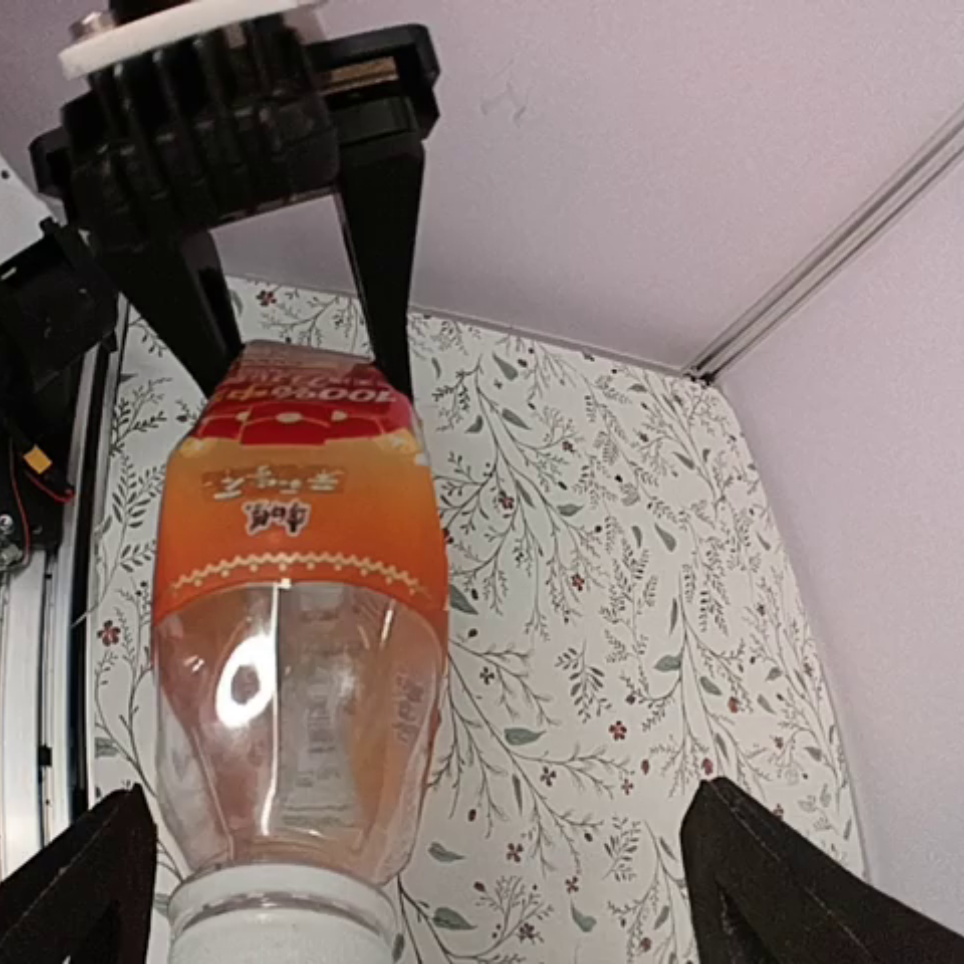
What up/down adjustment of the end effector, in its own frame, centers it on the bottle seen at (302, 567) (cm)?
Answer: Up by 3.3 cm
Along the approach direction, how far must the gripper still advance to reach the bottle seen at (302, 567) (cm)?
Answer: 2.3 cm
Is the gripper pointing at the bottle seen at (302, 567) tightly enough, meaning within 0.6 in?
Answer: No
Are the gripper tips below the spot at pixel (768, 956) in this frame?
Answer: No
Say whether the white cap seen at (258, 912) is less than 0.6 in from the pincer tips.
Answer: No
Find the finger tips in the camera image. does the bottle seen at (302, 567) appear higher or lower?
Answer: Higher
